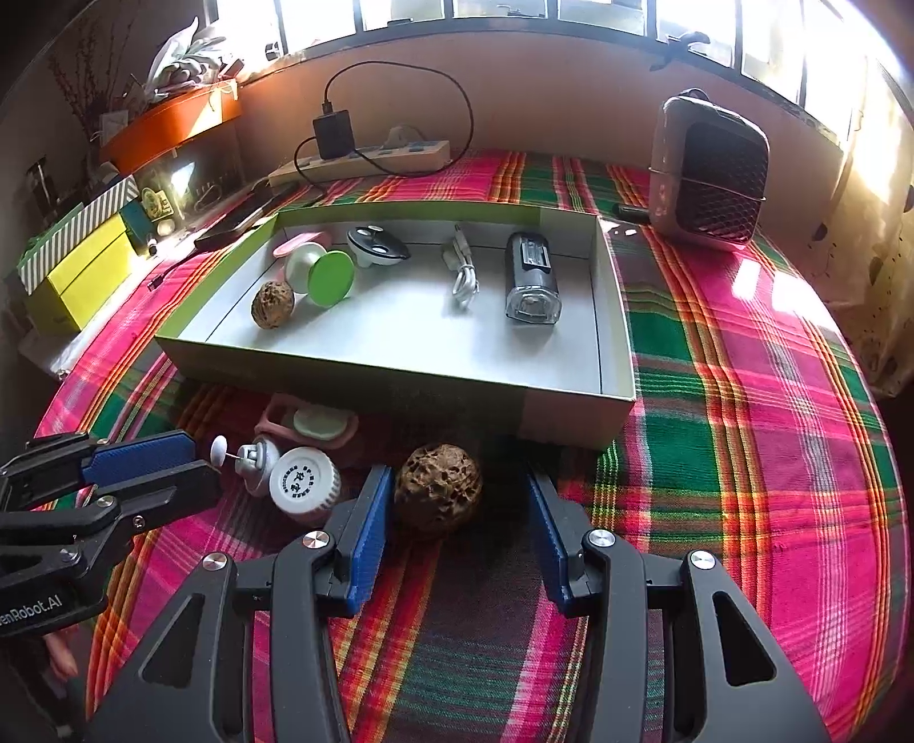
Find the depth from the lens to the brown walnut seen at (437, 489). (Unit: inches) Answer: 4.0 in
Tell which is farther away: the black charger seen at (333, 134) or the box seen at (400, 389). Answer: the black charger
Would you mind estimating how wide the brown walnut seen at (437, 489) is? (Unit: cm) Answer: 2.7 cm
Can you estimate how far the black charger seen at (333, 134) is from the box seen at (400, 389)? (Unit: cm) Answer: 43.0 cm
